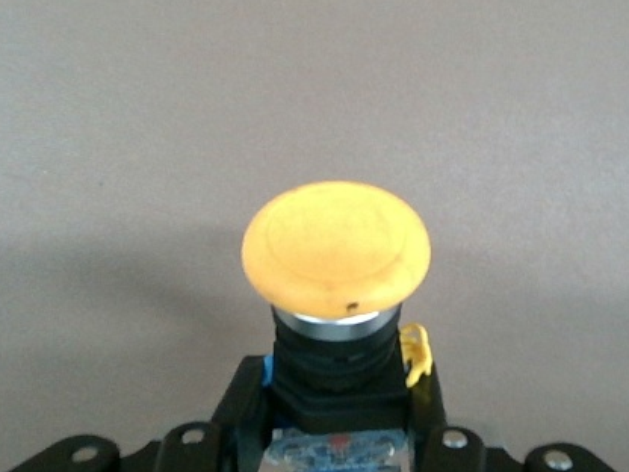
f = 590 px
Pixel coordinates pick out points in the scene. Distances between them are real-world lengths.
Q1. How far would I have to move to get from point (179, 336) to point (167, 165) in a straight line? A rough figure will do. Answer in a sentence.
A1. Point (167, 165) lies at a distance from point (179, 336) of about 70 mm.

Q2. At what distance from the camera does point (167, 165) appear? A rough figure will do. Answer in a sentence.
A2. The estimated depth of point (167, 165) from the camera is 246 mm.

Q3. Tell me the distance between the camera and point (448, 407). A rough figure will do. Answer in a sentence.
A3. Seen from the camera, point (448, 407) lies at a depth of 252 mm.

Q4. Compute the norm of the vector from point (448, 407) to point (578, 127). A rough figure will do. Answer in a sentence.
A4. The real-world distance between point (448, 407) and point (578, 127) is approximately 137 mm.

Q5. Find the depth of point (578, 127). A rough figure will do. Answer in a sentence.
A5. Measured from the camera, point (578, 127) is 252 mm away.

